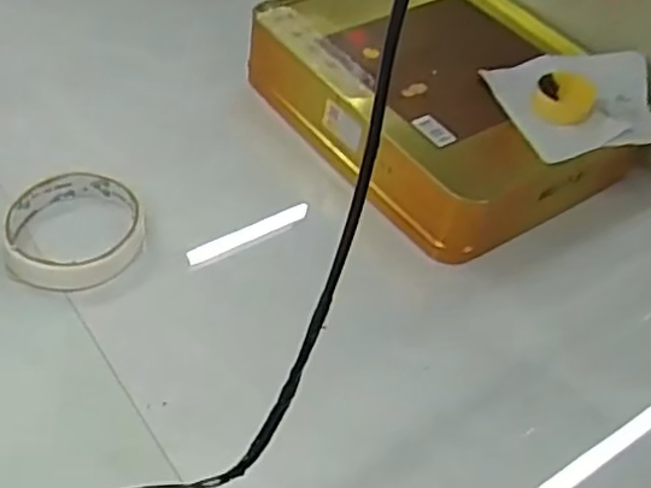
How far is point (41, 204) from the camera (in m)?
0.47
